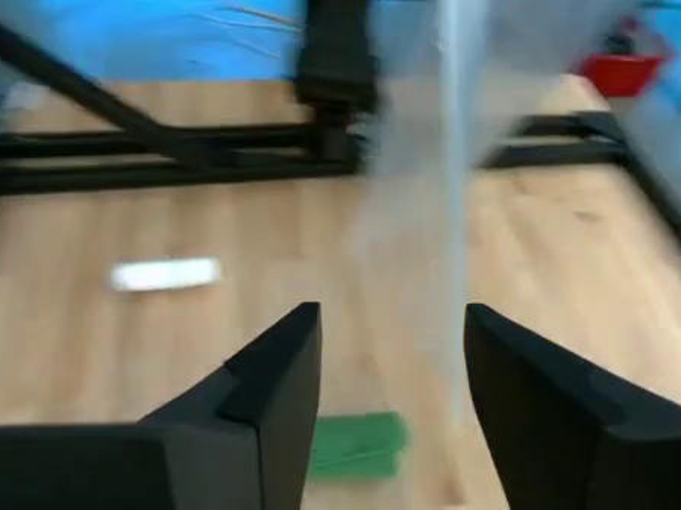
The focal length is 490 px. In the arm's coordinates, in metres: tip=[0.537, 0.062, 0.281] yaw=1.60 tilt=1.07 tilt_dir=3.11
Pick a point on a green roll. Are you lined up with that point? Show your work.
Green roll: at (357, 445)
Spot straight below the gripper: below the picture
Gap right in the picture ≈ 0.020 m
Gap up in the picture ≈ 0.058 m
Picture right, in the arm's axes = (cos(yaw), sin(yaw)) = (cos(1.60), sin(1.60)) = (-0.029, 1.000)
Picture up, in the arm's axes = (-sin(yaw), cos(yaw)) = (-1.000, -0.029)
Move = gap right × picture right + gap up × picture up = 0.020 × (-0.029, 1.000) + 0.058 × (-1.000, -0.029) = (-0.059, 0.018) m
New position = tip + move = (0.537, 0.062) + (-0.059, 0.018) = (0.478, 0.080) m
Length of the move = √((-0.059)² + 0.018²) = 0.062 m
Lined up (within 0.02 m)? 0.062 ≥ 0.02, so no
